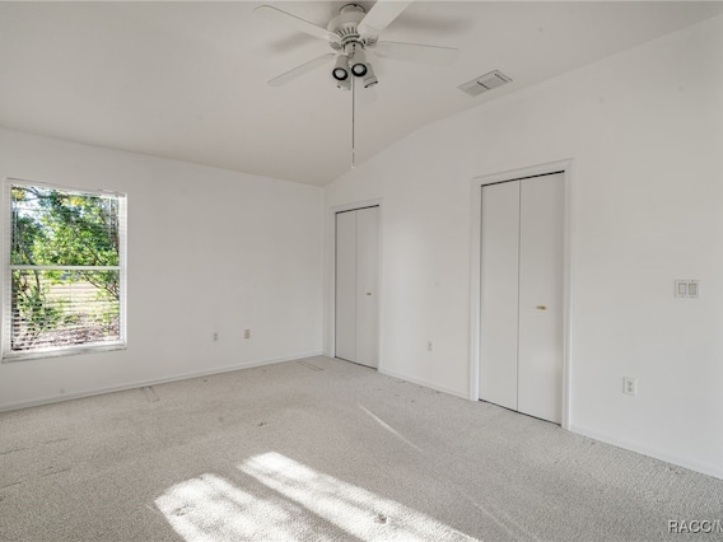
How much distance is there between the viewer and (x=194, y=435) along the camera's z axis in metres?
2.92

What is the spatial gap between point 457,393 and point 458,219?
1.78m

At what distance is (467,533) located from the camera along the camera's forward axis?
73.9 inches

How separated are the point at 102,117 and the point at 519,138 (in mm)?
3671

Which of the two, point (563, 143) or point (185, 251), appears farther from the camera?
point (185, 251)

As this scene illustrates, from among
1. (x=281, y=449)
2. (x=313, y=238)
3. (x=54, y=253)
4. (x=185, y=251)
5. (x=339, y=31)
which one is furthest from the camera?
(x=313, y=238)

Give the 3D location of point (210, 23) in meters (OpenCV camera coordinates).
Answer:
(-0.95, -1.55, 2.36)

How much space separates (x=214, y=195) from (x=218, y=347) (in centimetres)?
187

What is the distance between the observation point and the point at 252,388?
4070 millimetres

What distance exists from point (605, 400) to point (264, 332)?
3.82m

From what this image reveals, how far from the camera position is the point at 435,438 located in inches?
115

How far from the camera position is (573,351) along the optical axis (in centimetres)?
307

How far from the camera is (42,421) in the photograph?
123 inches

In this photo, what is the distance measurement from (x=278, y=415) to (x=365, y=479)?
49.4 inches

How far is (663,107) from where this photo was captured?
2641mm

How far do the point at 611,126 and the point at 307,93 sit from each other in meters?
2.41

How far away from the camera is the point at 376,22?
198 cm

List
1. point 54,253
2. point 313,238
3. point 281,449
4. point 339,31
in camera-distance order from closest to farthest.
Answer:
point 339,31
point 281,449
point 54,253
point 313,238

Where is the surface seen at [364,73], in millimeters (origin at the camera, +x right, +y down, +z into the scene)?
(17, -1205, 2313)

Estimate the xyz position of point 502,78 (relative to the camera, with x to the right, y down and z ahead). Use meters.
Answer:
(1.16, -1.59, 3.16)

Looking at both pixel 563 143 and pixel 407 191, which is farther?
pixel 407 191

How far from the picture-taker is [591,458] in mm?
2642

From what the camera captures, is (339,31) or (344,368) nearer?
(339,31)
